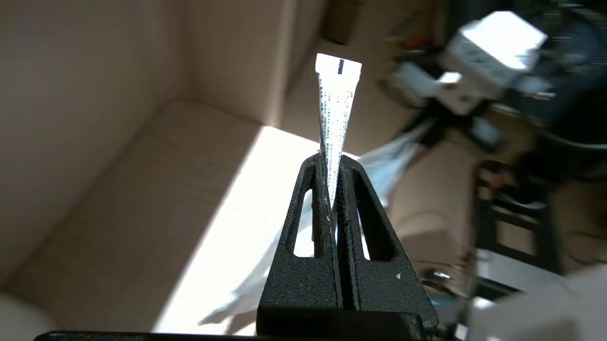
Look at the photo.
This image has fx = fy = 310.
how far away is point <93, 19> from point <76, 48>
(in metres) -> 0.034
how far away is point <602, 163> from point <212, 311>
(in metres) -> 0.585
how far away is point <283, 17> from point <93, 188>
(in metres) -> 0.296
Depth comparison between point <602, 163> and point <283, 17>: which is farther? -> point <602, 163>
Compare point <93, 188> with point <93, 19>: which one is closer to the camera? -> point <93, 19>
